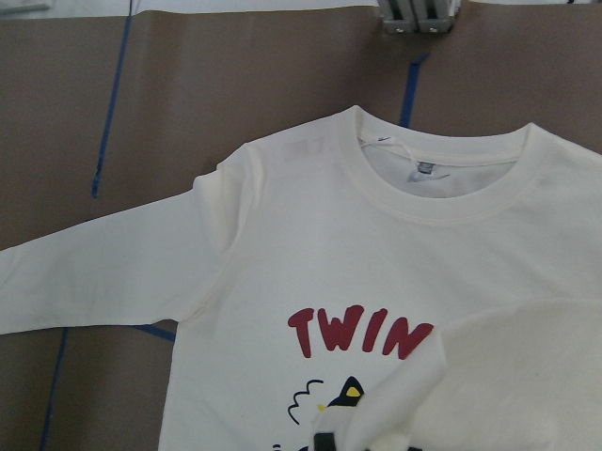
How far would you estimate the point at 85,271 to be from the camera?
578mm

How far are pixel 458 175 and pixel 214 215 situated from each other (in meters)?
0.271

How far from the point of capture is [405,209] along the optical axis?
1.399 ft

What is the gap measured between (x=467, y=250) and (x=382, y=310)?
0.322 ft

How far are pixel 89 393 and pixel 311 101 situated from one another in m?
0.455

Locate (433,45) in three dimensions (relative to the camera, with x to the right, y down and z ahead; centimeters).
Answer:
(13.0, -17.8, 43.3)

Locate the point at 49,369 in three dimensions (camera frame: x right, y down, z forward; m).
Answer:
(-0.341, 0.197, 0.584)

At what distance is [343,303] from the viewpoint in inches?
17.20

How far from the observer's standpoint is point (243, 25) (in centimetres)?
52.3

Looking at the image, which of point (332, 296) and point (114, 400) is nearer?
point (332, 296)

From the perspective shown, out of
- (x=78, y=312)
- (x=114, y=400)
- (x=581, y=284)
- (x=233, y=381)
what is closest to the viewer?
(x=581, y=284)

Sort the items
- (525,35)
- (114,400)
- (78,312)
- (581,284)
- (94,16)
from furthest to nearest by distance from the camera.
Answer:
1. (94,16)
2. (78,312)
3. (114,400)
4. (525,35)
5. (581,284)

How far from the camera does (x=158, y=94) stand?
0.562 meters

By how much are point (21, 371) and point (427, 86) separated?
2.111 feet

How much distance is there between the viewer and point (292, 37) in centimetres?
49.6

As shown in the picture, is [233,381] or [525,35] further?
[233,381]

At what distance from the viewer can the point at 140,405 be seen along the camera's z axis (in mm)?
520

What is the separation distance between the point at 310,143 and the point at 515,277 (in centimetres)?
24.1

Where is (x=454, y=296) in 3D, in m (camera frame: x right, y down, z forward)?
(0.140, 0.067, 0.400)

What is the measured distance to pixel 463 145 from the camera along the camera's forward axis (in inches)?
16.24

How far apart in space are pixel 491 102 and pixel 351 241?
7.34 inches

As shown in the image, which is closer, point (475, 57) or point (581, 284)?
point (581, 284)

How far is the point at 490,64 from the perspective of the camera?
41.0 cm
